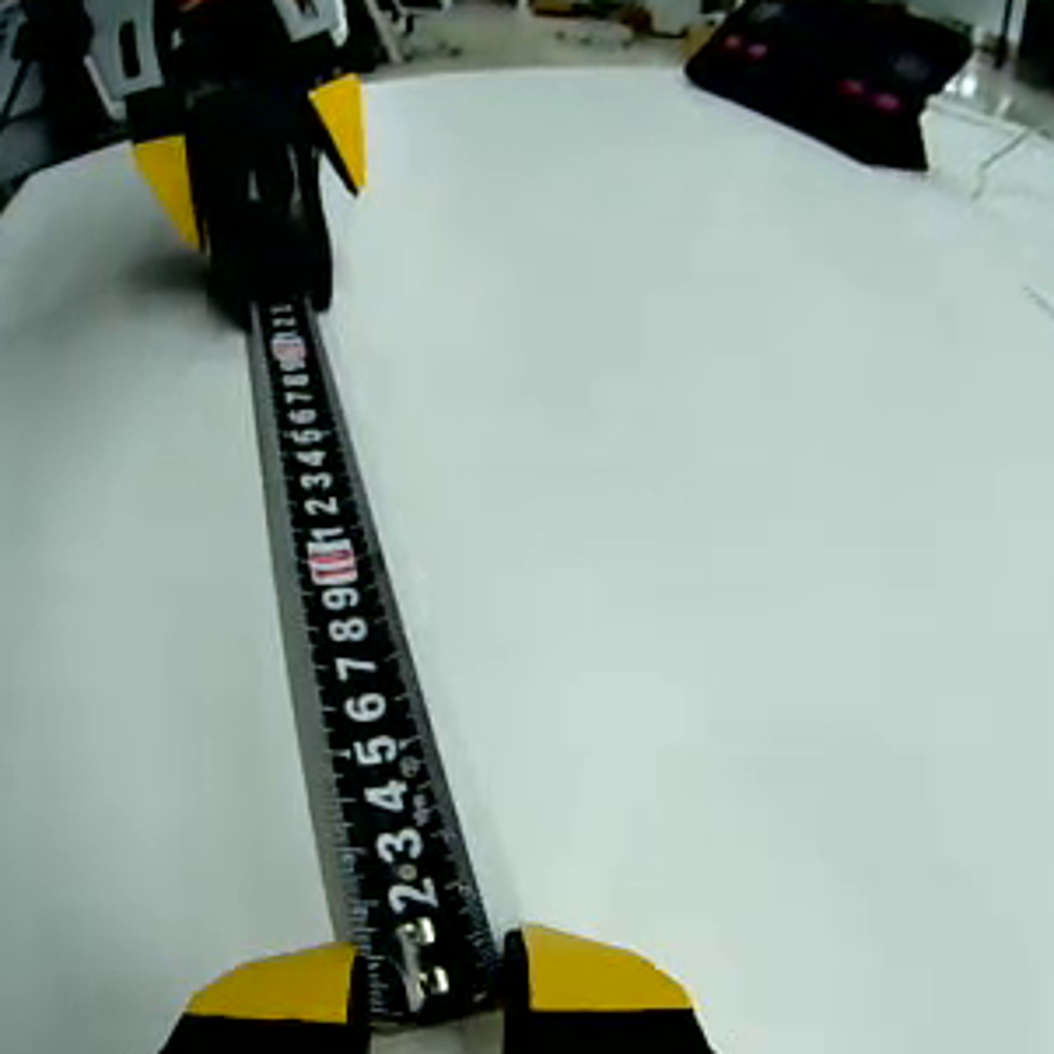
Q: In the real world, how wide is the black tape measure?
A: 0.024 meters.
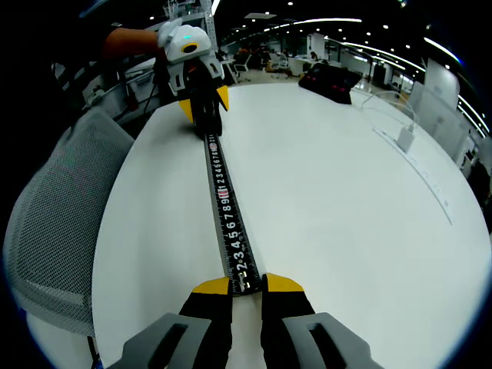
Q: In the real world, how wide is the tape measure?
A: 0.025 meters.
